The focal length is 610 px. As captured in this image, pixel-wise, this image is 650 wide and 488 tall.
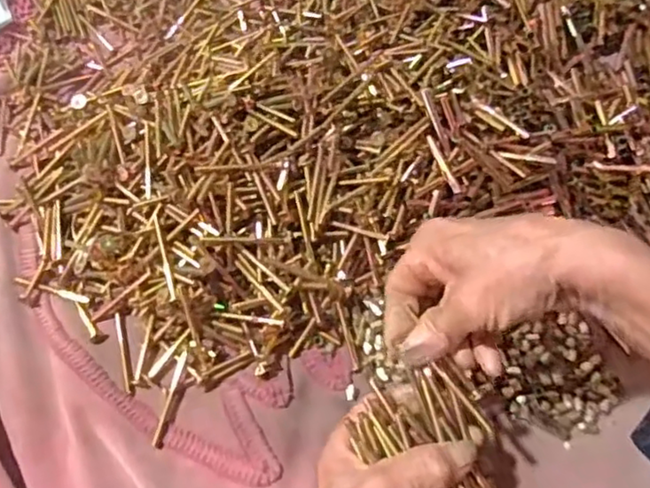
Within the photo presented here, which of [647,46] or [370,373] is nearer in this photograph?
[370,373]

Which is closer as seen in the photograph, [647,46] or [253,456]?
[253,456]

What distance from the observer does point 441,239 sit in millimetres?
385

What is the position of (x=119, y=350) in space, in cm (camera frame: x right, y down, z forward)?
(-16.0, 8.0, 47.0)

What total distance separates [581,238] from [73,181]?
0.387 m

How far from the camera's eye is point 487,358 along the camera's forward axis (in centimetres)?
39.7

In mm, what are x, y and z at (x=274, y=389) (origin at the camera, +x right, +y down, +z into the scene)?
(-39, 104, 463)

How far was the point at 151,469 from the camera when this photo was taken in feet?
1.421

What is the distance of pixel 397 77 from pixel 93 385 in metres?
0.359

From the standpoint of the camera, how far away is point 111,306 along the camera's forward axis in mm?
478

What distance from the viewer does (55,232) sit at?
0.489m

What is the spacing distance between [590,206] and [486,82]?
0.143 meters

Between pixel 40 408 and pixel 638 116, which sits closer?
pixel 40 408

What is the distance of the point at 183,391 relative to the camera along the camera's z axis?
457 mm

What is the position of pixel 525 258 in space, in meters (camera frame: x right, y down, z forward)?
(0.107, 0.006, 0.351)

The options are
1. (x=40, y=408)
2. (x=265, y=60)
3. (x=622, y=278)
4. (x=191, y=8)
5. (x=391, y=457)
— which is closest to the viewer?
(x=622, y=278)

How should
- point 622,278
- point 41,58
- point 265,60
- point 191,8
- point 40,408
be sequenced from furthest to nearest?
1. point 191,8
2. point 41,58
3. point 265,60
4. point 40,408
5. point 622,278

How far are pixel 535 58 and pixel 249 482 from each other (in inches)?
18.75

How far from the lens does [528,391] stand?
48.9 cm

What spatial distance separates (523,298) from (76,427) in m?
0.313

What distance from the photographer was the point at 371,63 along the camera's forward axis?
1.746 ft

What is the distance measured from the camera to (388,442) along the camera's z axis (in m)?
0.406

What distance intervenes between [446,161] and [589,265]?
20.0 cm
